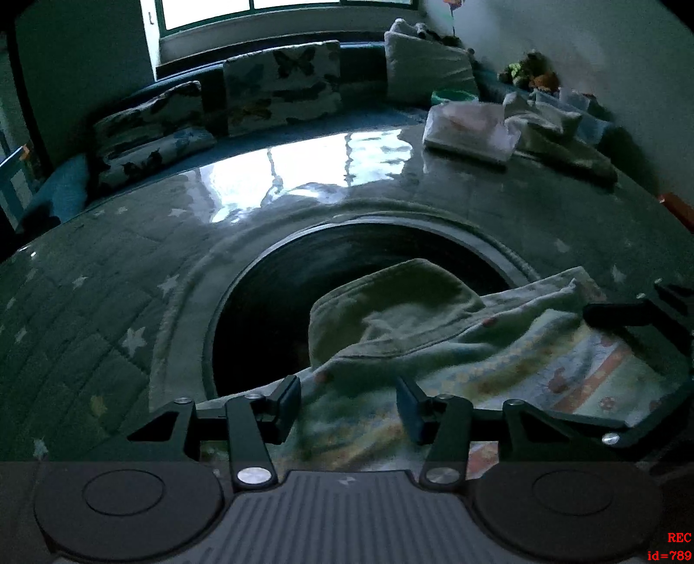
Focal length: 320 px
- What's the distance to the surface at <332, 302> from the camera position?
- The camera is 20.9 cm from the surface at <332, 302>.
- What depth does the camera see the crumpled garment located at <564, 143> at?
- The camera is 40.3 cm from the crumpled garment located at <564, 143>.
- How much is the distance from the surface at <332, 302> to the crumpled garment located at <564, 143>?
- Just about 49.7 cm.
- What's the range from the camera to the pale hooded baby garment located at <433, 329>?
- Depth: 19.9 cm.
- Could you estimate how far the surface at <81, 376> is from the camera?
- About 18.5 cm from the camera.
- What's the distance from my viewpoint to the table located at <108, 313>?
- 22.7 cm or so.
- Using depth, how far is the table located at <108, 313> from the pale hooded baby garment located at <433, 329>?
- Somewhere around 26.8 cm.
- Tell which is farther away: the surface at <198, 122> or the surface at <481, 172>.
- I'd go with the surface at <198, 122>.
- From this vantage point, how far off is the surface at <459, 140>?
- 37.3 cm, roughly.
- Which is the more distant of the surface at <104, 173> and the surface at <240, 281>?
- My answer is the surface at <104, 173>.
